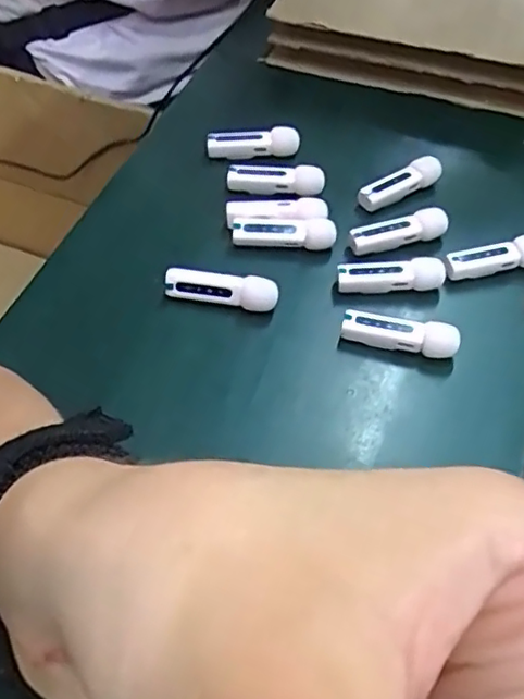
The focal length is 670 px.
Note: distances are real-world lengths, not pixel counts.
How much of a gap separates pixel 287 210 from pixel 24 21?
0.470m

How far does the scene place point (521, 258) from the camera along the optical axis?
404 millimetres

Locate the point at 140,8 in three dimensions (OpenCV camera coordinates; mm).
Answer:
(-118, -334, 655)

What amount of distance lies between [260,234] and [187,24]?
0.358 meters

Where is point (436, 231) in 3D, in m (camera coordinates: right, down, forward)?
(0.111, -0.075, 0.417)

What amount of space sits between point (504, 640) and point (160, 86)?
2.293 ft

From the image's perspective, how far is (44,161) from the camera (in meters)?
0.748

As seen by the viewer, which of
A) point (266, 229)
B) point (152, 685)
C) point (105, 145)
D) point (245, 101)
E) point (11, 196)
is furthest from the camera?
point (11, 196)

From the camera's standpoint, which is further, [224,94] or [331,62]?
[224,94]

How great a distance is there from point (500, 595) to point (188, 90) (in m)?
0.615

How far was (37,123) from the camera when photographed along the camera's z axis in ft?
2.332

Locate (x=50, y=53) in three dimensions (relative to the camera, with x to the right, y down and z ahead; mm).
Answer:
(-218, -307, 701)

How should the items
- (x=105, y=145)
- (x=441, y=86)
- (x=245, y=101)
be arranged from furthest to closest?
1. (x=105, y=145)
2. (x=245, y=101)
3. (x=441, y=86)

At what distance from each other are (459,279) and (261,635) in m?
0.359

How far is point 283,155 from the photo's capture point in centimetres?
48.1

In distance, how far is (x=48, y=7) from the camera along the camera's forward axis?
678mm

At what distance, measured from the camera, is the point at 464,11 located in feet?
2.093

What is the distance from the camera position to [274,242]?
417 millimetres

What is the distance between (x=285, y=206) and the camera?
41.9 cm

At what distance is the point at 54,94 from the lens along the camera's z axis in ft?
2.204

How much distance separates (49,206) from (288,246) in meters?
0.515

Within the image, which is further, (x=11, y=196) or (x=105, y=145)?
(x=11, y=196)

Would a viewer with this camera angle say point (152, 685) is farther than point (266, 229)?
No
